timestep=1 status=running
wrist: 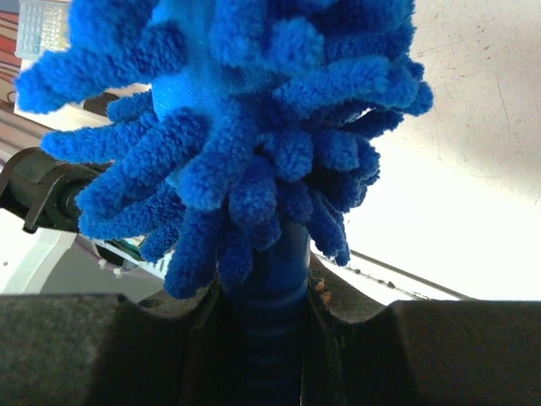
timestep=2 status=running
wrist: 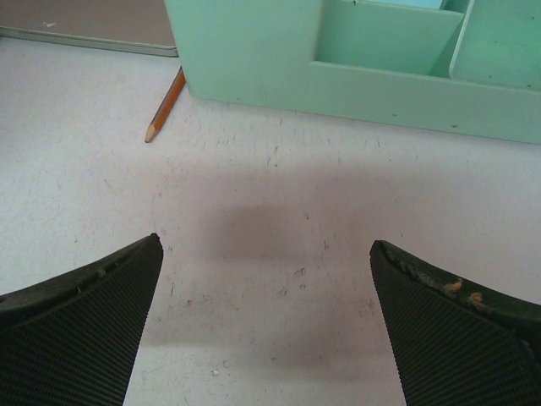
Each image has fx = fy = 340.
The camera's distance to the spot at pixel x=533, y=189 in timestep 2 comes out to 21.8 centimetres.
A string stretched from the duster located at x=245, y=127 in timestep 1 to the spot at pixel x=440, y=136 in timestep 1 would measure 30.7 centimetres.
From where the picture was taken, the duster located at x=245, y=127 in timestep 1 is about 6.7 centimetres away.
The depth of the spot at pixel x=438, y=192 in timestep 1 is 32.3 centimetres.
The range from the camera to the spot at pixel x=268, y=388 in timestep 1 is 9.7 centimetres.
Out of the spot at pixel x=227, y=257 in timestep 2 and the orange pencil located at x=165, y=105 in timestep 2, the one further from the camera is the orange pencil located at x=165, y=105 in timestep 2.
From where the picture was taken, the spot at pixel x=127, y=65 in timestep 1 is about 6.2 centimetres away.
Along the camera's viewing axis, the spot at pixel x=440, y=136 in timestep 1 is 31.8 centimetres out.
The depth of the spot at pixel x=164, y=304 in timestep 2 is 17.9 centimetres.
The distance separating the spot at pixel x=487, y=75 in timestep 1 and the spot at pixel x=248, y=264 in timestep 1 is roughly 33.1 centimetres.
